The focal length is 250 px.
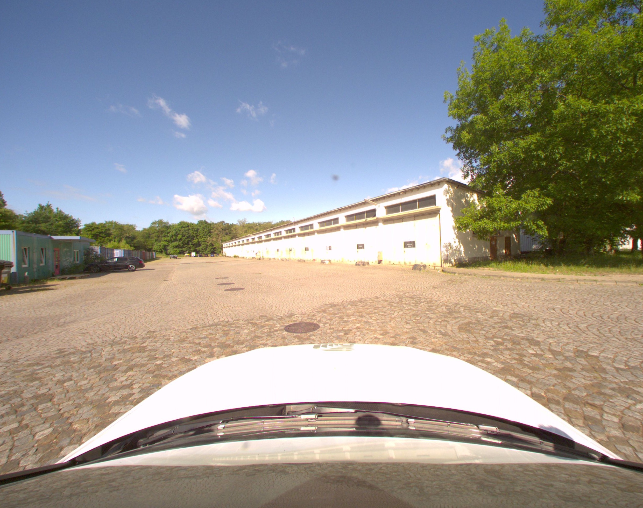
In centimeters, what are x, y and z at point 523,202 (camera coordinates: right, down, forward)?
(870, -220, 1044)

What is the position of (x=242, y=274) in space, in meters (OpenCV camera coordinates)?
(-5.36, 1.40, 17.53)

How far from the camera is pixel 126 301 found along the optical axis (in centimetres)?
907

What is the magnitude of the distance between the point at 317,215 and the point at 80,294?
2285 cm

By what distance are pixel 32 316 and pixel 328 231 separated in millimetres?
24065

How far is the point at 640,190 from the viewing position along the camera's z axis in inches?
357

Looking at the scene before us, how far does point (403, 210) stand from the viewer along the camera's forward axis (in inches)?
878

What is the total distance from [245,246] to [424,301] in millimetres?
65869

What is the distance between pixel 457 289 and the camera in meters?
8.85

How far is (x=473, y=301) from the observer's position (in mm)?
6745

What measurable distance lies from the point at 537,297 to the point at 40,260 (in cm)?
2679

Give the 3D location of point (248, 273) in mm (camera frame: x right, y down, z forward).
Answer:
(-5324, 1408, 18744)

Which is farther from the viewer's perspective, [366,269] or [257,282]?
[366,269]

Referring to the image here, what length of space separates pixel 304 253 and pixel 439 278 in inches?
977

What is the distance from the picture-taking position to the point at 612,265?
11.6 m

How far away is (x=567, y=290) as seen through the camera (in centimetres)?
774

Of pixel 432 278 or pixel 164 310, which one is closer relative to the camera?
pixel 164 310

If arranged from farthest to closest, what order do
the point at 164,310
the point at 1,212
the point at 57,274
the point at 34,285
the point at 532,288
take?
the point at 1,212 → the point at 57,274 → the point at 34,285 → the point at 532,288 → the point at 164,310

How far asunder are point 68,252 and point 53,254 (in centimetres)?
365

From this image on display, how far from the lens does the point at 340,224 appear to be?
26.1m

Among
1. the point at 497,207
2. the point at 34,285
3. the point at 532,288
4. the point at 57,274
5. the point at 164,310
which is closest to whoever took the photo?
the point at 164,310

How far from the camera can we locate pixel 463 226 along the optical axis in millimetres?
13258

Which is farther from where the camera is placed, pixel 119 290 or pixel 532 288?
pixel 119 290
